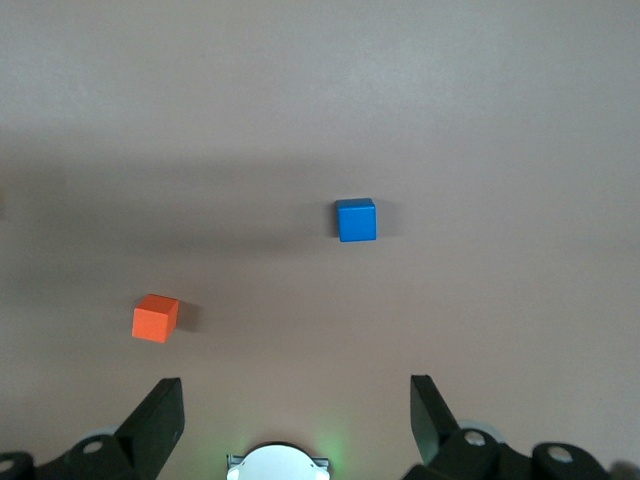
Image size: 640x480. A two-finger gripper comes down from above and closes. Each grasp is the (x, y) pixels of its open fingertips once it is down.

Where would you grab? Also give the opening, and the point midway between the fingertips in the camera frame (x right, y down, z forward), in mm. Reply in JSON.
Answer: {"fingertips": [[330, 219], [379, 217]], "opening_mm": 69, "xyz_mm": [46, -32, 546]}

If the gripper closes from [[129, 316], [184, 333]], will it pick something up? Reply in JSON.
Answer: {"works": true}

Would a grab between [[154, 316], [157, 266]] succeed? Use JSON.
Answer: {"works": false, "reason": "finger_hits_object"}

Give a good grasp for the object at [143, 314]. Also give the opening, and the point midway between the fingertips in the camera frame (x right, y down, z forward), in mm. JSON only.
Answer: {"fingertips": [[140, 293], [171, 337]], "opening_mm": 84, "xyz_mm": [-257, 115, 597]}

